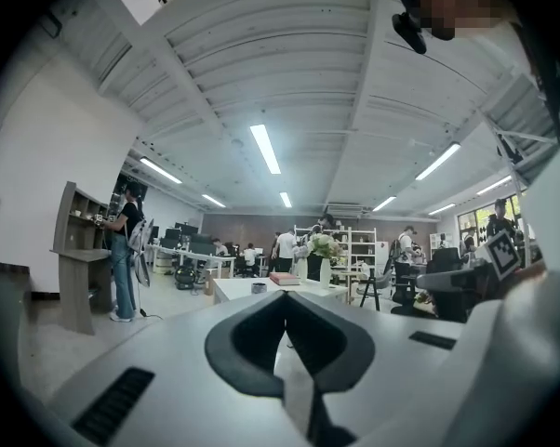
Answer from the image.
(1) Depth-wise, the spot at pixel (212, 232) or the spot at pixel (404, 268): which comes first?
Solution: the spot at pixel (404, 268)
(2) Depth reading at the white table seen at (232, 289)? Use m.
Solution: 0.8 m
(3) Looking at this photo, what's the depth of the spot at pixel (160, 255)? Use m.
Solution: 3.3 m
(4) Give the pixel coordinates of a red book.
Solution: (286, 279)
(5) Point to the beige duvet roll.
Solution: I can't find the beige duvet roll in this picture.
